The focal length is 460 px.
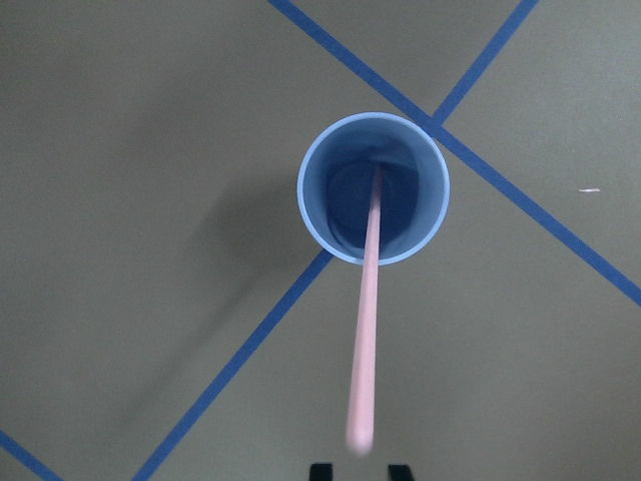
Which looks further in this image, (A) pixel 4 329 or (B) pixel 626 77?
(A) pixel 4 329

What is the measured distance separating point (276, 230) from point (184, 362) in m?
0.123

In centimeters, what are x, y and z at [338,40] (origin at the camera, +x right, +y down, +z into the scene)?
(1.2, -14.5, 33.9)

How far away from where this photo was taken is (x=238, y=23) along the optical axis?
0.340 meters

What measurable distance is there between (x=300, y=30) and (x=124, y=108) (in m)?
0.143

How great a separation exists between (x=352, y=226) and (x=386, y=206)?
0.096 ft

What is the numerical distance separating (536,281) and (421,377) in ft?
0.368

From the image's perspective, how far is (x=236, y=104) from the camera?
1.127 feet

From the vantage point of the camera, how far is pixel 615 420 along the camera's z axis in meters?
0.349

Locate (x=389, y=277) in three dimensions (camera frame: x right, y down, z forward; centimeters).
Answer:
(5.1, 2.9, 34.8)

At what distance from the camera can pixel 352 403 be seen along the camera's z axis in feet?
0.517

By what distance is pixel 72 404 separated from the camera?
359 millimetres

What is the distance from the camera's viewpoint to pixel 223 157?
34.6 centimetres

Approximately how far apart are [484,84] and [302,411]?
10.99 inches

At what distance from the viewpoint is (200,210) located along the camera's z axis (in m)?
0.348

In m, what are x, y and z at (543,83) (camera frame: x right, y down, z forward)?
(0.161, -0.113, 0.337)

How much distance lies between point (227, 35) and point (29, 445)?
35.1 cm

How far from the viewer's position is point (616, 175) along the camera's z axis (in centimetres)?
33.9

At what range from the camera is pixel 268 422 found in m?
0.356
